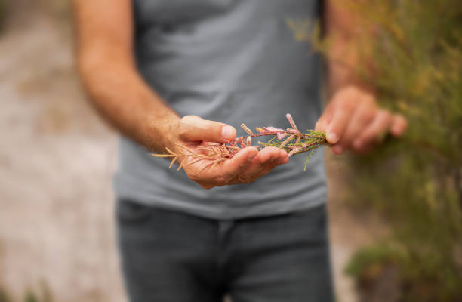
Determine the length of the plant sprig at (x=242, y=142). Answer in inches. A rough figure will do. About 7 in
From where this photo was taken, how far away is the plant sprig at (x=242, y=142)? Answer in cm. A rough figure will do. About 70 cm
